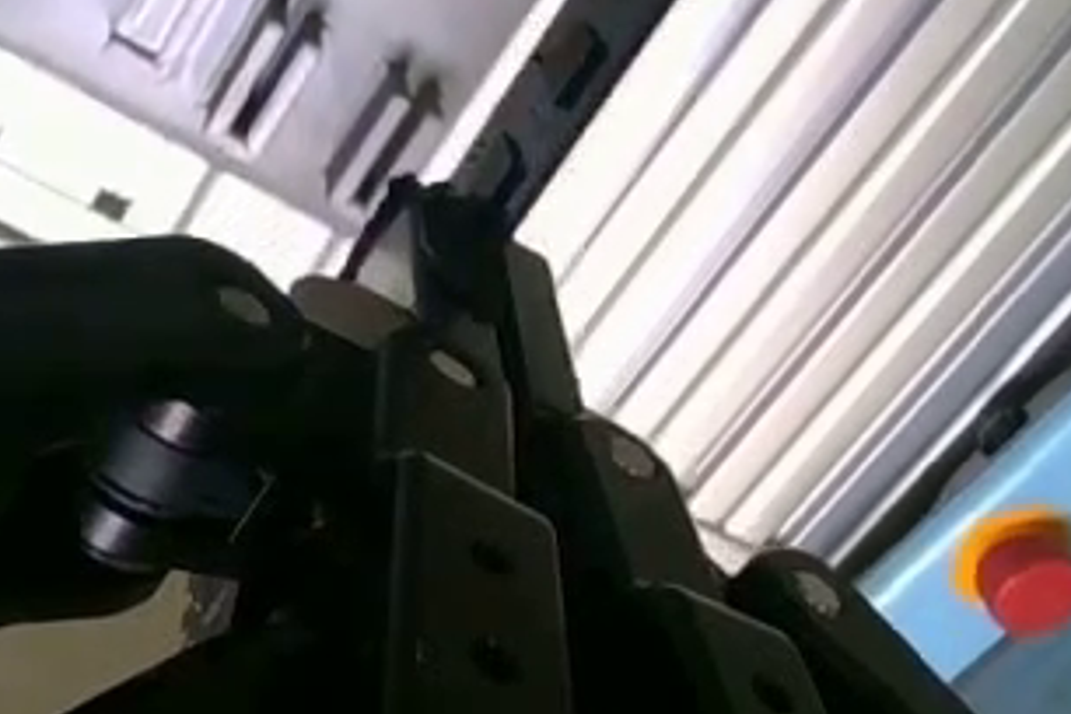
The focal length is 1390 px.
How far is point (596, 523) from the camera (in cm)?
11.4
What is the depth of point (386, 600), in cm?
8.4
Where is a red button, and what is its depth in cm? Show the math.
Location: (1034, 586)
Edges: (1004, 539), (1062, 627)
Apparent size = sqrt((1062 - 1004)^2 + (627 - 539)^2) = 105 px
Real size: about 2.9 cm
Depth = focal length * real size / apparent size = 1390 * 2.9 / 105 = 38.4 cm
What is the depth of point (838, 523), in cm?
44.9
